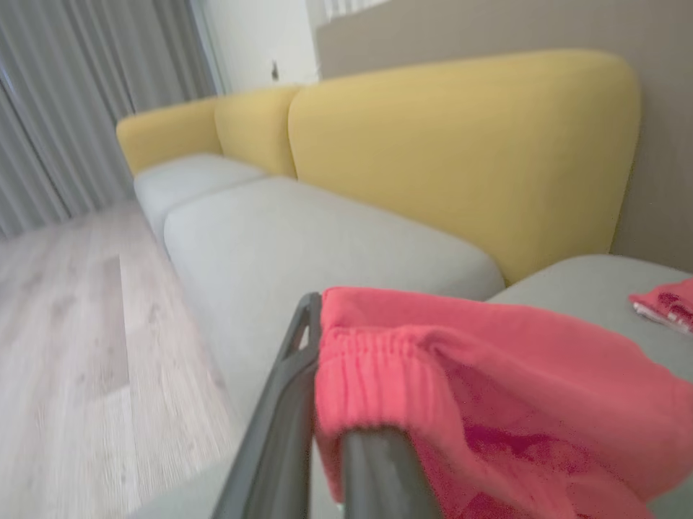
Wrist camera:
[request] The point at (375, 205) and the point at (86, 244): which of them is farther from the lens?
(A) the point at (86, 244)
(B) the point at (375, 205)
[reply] A
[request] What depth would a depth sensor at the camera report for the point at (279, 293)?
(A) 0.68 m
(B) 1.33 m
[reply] A
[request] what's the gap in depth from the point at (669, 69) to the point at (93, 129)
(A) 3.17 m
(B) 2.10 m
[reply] B
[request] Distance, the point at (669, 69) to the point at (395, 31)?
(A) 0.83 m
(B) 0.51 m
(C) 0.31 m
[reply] A
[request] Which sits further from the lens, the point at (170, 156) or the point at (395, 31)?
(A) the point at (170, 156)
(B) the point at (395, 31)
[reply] A
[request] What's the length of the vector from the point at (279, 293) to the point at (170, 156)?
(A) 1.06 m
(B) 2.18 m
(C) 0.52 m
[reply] B
